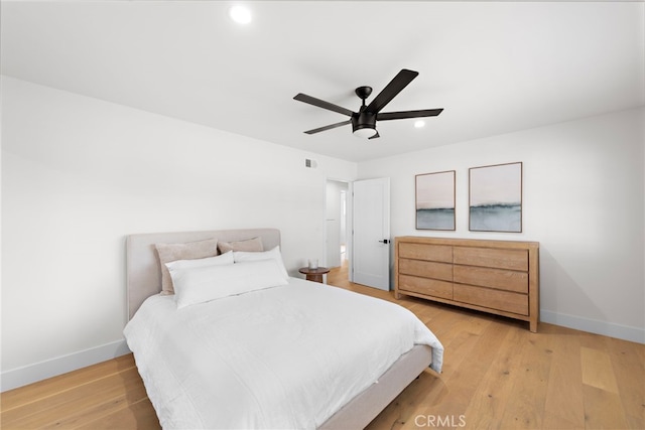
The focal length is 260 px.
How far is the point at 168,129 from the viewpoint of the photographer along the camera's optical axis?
9.43 ft

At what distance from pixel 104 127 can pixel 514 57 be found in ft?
11.3

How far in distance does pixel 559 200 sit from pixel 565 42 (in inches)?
86.1

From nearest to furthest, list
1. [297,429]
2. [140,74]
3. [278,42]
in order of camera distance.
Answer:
[297,429] → [278,42] → [140,74]

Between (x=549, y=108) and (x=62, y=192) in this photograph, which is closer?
(x=62, y=192)

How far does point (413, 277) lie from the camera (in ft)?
13.1

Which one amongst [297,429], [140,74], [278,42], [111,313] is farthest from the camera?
[111,313]

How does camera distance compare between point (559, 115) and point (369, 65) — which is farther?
point (559, 115)

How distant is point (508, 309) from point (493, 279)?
367 millimetres

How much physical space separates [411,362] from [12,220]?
3251mm

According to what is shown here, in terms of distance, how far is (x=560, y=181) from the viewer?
123 inches

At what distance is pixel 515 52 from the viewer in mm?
1754

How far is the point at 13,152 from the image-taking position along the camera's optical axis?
2070mm

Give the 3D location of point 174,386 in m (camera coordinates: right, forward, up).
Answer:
(-0.76, 1.35, -0.88)

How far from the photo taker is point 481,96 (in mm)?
2385

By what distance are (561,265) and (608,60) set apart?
2.28 metres

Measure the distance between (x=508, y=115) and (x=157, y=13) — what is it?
10.7 feet

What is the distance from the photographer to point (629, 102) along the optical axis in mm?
2541

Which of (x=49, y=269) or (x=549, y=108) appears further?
(x=549, y=108)

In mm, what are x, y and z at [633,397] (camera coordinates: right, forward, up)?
(2235, 1883, -1311)

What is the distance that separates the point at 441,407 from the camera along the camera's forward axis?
71.1 inches

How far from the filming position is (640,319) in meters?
2.70

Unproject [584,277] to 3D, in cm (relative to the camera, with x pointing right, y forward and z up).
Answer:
(300, 300, -72)
